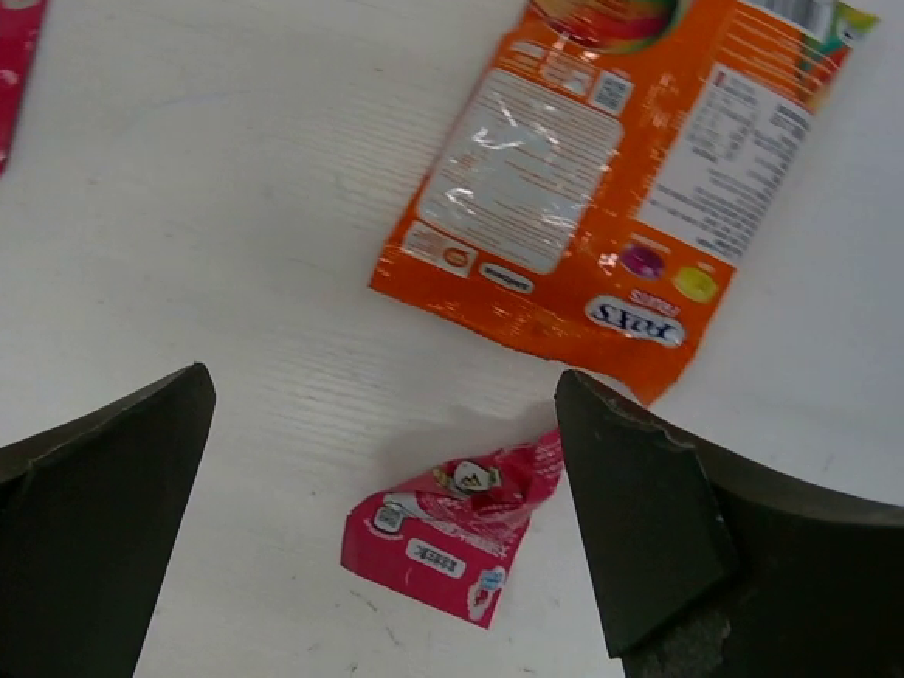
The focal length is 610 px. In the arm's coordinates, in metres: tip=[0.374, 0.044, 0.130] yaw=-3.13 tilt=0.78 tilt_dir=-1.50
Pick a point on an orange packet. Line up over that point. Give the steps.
Orange packet: pixel (577, 197)
Going straight down, the gripper lands at: (409, 325)
Offset right in the picture: about 0.064 m
Offset up in the picture: about 0.052 m
Picture right, in the arm's axes = (cos(yaw), sin(yaw)) = (cos(-3.13), sin(-3.13)) = (-1.000, -0.012)
Picture up, in the arm's axes = (-sin(yaw), cos(yaw)) = (0.012, -1.000)
Move = offset right * picture right + offset up * picture up = 0.064 * (-1.000, -0.012) + 0.052 * (0.012, -1.000) = (-0.063, -0.053) m
Target = tip + move = (0.374, 0.044) + (-0.063, -0.053) = (0.311, -0.009) m
Length of the move = sqrt((-0.063)^2 + (-0.053)^2) = 0.082 m
Already lined up (within 0.02 m)? 0.082 >= 0.02, so no
